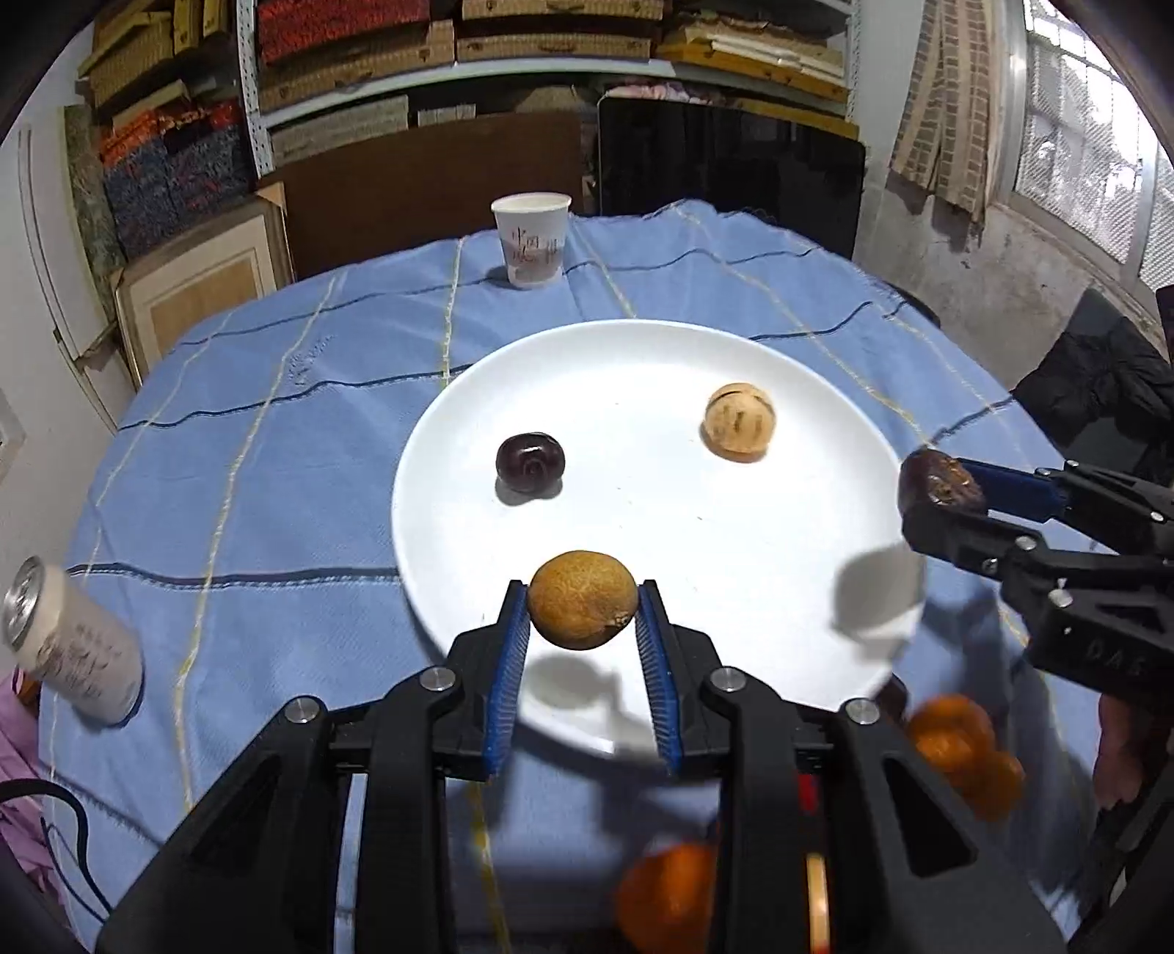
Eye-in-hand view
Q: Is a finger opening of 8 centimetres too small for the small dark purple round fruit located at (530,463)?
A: Nope.
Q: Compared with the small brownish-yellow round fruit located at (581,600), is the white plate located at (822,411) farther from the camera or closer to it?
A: farther
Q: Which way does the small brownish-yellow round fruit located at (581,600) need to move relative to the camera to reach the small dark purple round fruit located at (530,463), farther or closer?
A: farther
